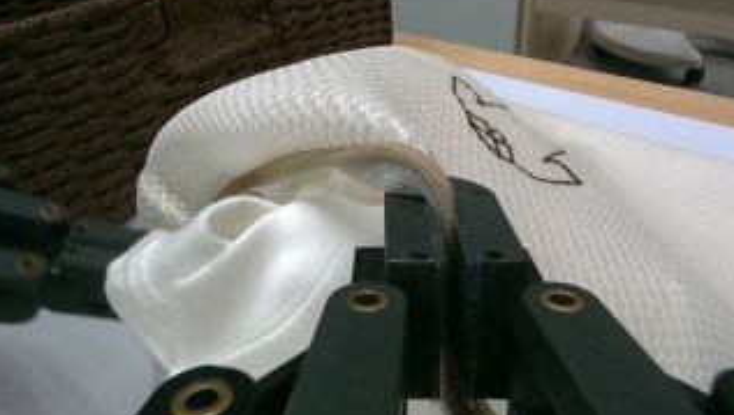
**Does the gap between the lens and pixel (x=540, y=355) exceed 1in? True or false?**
true

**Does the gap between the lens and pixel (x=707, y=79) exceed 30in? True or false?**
true

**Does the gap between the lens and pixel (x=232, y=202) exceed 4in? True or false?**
true

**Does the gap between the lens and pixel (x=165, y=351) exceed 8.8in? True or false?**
false

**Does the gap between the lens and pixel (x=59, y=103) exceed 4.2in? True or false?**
true

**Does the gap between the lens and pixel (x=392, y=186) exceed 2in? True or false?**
true

